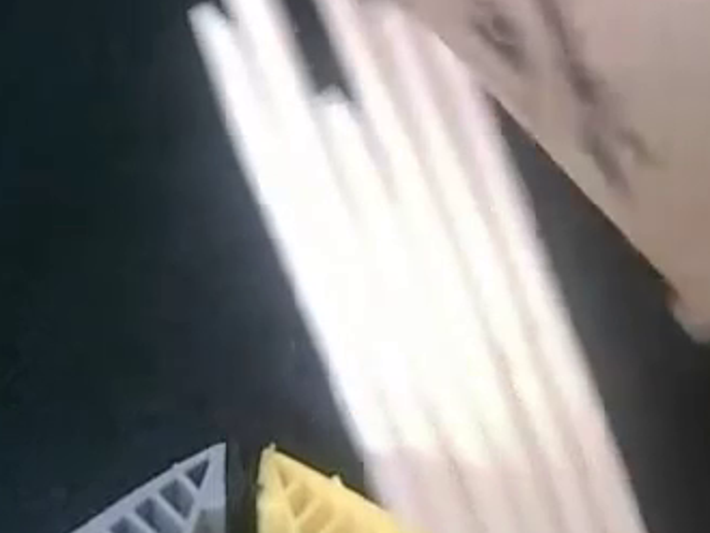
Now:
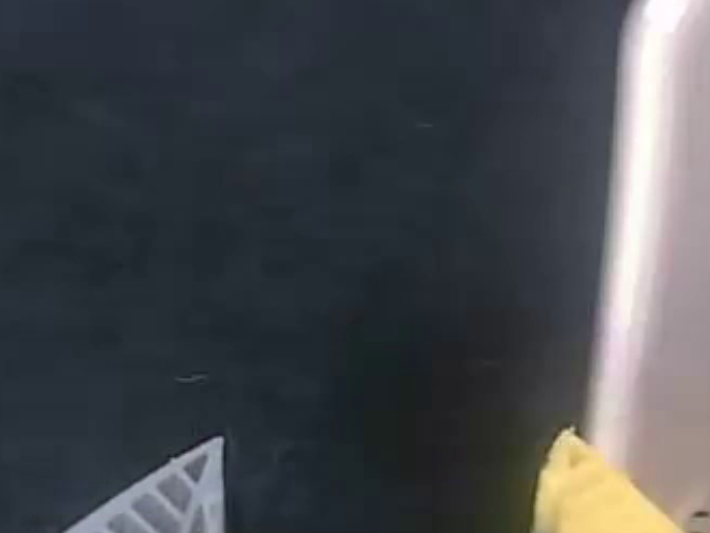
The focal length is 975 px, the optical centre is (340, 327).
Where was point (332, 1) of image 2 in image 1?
out of view
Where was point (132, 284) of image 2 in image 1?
out of view
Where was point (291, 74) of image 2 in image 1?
out of view
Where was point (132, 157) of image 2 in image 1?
out of view
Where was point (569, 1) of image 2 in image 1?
out of view
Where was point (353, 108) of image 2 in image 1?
out of view
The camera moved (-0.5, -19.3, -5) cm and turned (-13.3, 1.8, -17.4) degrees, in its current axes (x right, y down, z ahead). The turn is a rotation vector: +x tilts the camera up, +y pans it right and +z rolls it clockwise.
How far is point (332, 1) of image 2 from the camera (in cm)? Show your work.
In image 1: out of view, so can't triangulate
Depth: about 13.8 cm
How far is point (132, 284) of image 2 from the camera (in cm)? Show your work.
In image 1: out of view, so can't triangulate
Depth: about 14.5 cm
